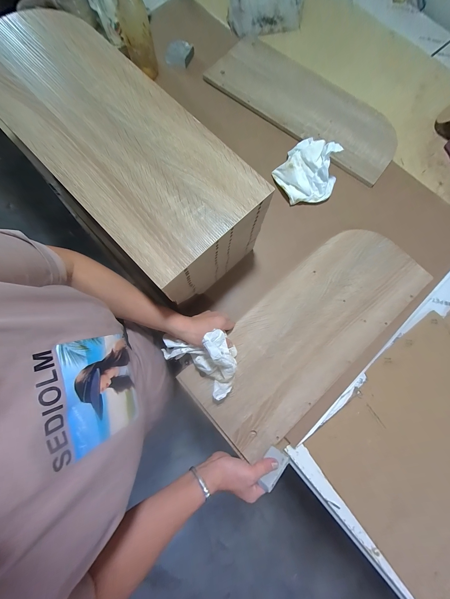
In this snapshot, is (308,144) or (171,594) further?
(171,594)

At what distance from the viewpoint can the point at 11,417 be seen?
0.171m

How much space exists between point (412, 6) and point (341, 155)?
2.422 ft

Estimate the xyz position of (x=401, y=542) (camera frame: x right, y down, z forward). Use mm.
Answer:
(382, 528, 474)

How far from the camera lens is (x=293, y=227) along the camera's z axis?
56.8cm

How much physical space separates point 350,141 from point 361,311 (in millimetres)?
480

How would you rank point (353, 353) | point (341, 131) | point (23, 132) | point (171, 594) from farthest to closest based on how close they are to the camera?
1. point (171, 594)
2. point (341, 131)
3. point (353, 353)
4. point (23, 132)

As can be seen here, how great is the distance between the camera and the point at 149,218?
0.329 metres

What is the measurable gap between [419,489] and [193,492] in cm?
53.0

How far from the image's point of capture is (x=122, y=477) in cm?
23.7

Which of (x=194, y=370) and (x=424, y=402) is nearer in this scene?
(x=194, y=370)

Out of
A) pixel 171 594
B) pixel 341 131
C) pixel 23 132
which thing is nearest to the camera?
pixel 23 132

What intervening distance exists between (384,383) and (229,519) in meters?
1.313

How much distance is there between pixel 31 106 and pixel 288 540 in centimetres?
195.4

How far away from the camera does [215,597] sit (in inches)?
44.72

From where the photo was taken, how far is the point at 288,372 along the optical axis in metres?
0.475

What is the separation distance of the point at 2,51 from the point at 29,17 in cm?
7.8

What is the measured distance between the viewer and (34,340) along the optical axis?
193mm

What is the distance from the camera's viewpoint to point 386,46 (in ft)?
2.282

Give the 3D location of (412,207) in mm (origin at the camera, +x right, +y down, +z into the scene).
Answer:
(514, -251, 597)

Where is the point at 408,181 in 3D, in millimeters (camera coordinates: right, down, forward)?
(513, -329, 609)

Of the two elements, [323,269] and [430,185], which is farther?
[430,185]

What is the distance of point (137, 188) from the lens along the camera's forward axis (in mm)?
334
